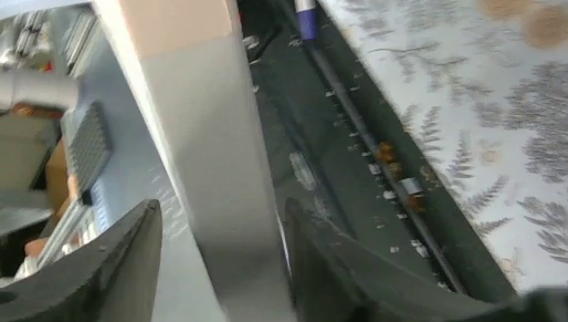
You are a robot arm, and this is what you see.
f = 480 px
Input: Guess how far point (x=82, y=50) is from the lens. (in centimetres)
Output: 95.9
Input: Which object has the greater depth, point (x=119, y=151) or point (x=292, y=268)?
Output: point (x=119, y=151)
Input: What distance is point (x=375, y=317) from the camera at, in centimetres?
Output: 6.4
Input: What is the distance between the camera and point (x=214, y=200), in centimetres?
Output: 11.9
Input: Let me know the depth of point (x=495, y=7). (in centimetres)
Output: 35.6
Input: Compute the depth of point (x=258, y=162) in camera coordinates. (in centimetres)
Output: 11.7
